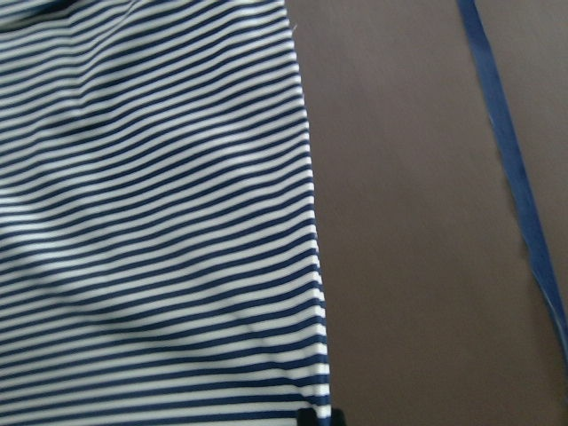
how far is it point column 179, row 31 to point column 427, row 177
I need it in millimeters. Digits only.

155

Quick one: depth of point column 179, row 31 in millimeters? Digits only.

226

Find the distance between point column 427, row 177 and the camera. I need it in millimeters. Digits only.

206

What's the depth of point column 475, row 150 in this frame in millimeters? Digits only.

205

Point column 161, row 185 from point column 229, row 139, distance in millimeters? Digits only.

44

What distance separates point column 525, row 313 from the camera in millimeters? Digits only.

197

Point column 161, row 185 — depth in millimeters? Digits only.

220

